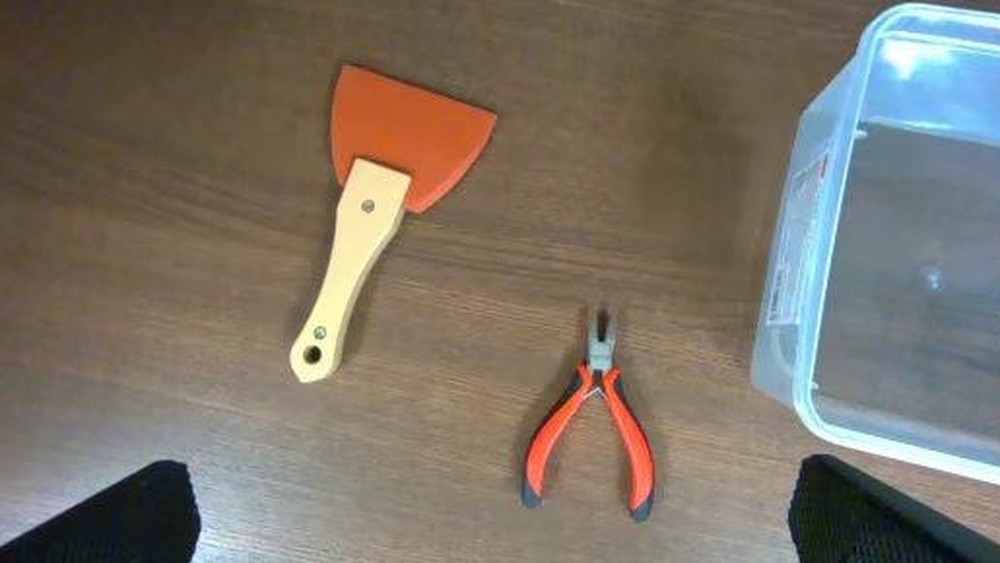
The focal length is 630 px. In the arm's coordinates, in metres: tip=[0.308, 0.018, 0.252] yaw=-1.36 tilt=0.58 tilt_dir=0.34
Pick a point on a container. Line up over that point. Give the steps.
Container: pixel (938, 329)
Going straight down, the gripper lands at: (535, 382)
Gap right in the picture ~ 0.220 m
Gap up in the picture ~ 0.031 m
Picture right, in the arm's axes = (cos(yaw), sin(yaw)) = (cos(-1.36), sin(-1.36)) = (0.209, -0.978)
Picture up, in the arm's axes = (-sin(yaw), cos(yaw)) = (0.978, 0.209)
Move = gap right * picture right + gap up * picture up = 0.220 * (0.209, -0.978) + 0.031 * (0.978, 0.209) = (0.076, -0.209) m
New position = tip + move = (0.308, 0.018) + (0.076, -0.209) = (0.384, -0.191) m
Length of the move = sqrt(0.076**2 + (-0.209)**2) = 0.222 m
Lined up already (within 0.02 m)? 0.222 >= 0.02, so no
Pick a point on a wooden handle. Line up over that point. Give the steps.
Wooden handle: pixel (373, 193)
Going straight down, the gripper lands at: (535, 382)
Gap right in the picture ~ -0.091 m
Gap up in the picture ~ 0.105 m
Picture right, in the arm's axes = (cos(yaw), sin(yaw)) = (cos(-1.36), sin(-1.36)) = (0.209, -0.978)
Picture up, in the arm's axes = (-sin(yaw), cos(yaw)) = (0.978, 0.209)
Move = gap right * picture right + gap up * picture up = -0.091 * (0.209, -0.978) + 0.105 * (0.978, 0.209) = (0.084, 0.111) m
New position = tip + move = (0.308, 0.018) + (0.084, 0.111) = (0.392, 0.129) m
Length of the move = sqrt(0.084**2 + 0.111**2) = 0.139 m
Lined up already (within 0.02 m)? 0.139 >= 0.02, so no
